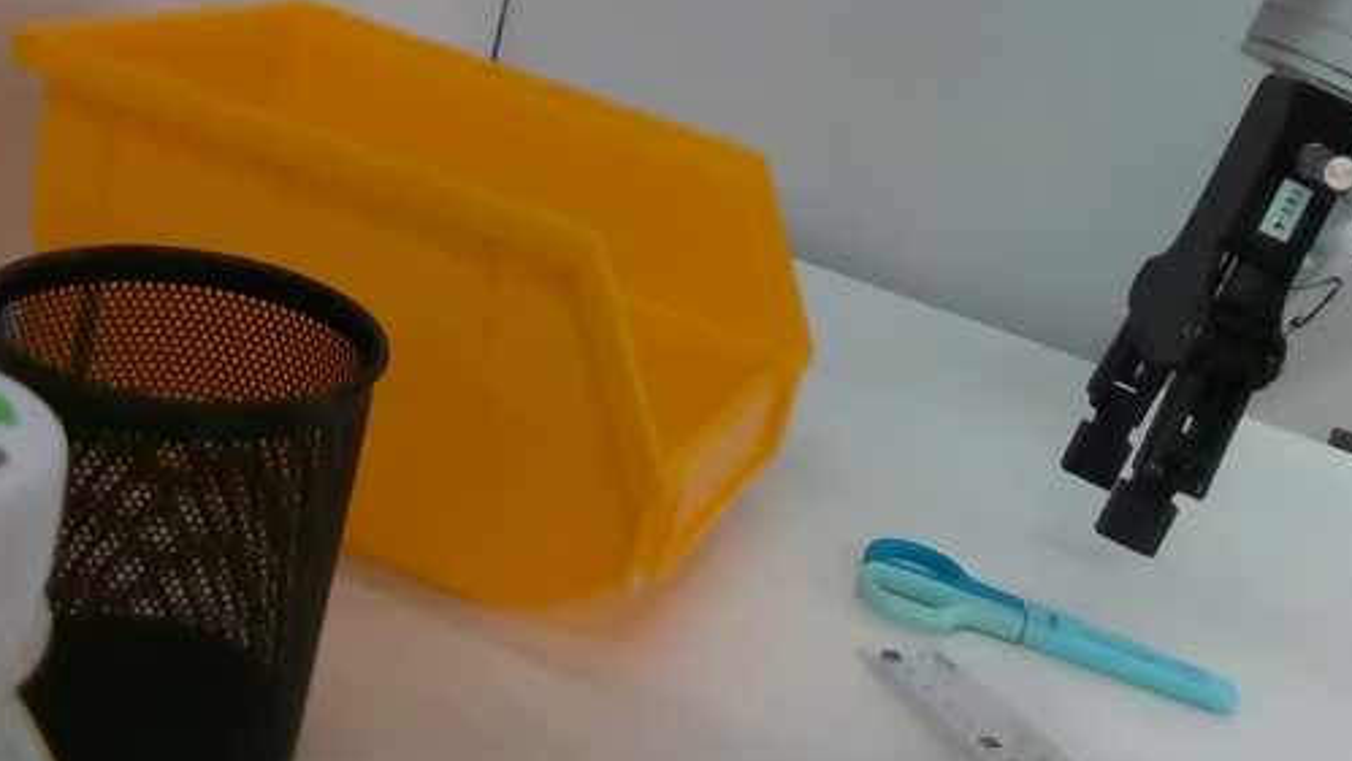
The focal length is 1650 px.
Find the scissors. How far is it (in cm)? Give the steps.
Position in the image: (1036, 618)
Opposite edges: (861, 567), (1236, 692)
Apparent size = √((1236 − 861)² + (692 − 567)²) = 395 px
True size ≈ 12.5 cm
Depth = focal length × true size / apparent size = 1650 × 12.5 / 395 = 52.2 cm
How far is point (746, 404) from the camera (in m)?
0.498
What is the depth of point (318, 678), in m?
0.420
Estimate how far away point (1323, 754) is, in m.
0.520
